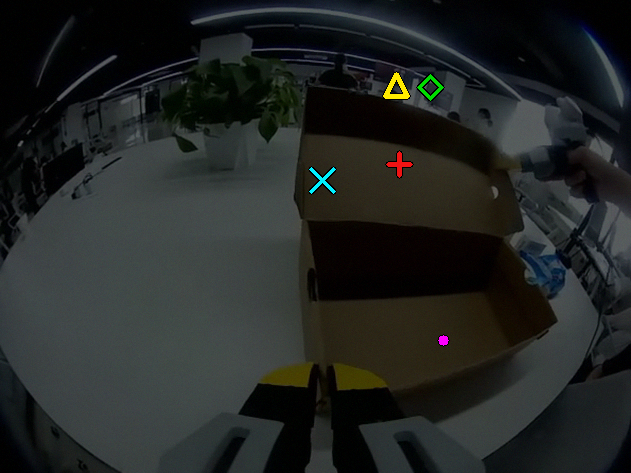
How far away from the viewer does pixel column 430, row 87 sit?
2594 millimeters

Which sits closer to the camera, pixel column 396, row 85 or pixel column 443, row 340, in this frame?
pixel column 443, row 340

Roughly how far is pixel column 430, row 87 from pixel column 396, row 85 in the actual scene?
669 millimeters

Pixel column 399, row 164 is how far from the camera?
254 millimeters

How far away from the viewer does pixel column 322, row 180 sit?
238 millimeters

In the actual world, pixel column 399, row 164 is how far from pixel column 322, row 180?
101 millimeters

